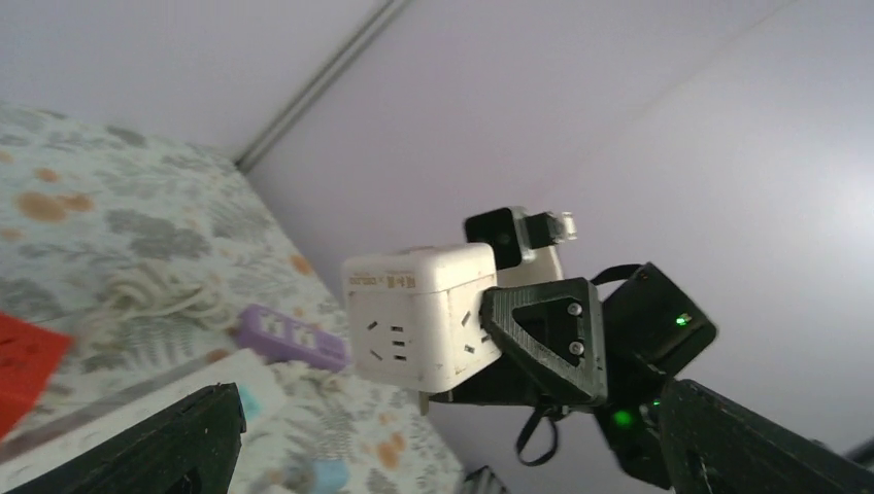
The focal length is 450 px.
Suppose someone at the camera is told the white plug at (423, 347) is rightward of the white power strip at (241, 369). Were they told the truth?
yes
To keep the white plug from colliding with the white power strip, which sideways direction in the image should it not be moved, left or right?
left
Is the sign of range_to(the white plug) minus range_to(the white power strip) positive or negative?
negative
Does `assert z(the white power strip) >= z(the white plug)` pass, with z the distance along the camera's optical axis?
yes
